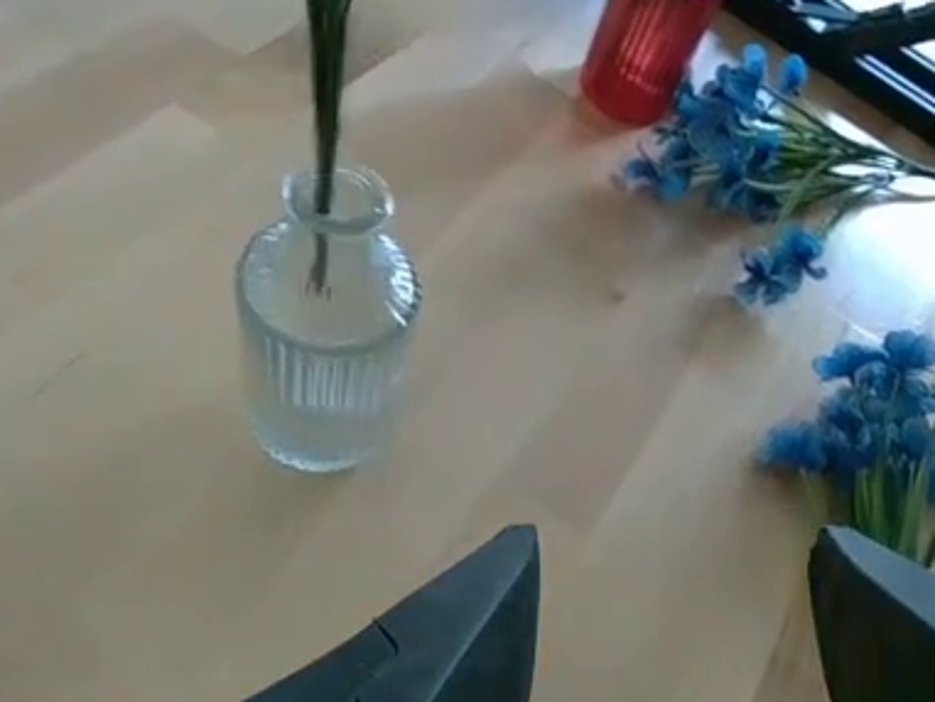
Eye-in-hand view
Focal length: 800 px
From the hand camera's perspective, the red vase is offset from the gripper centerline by ten centimetres up.
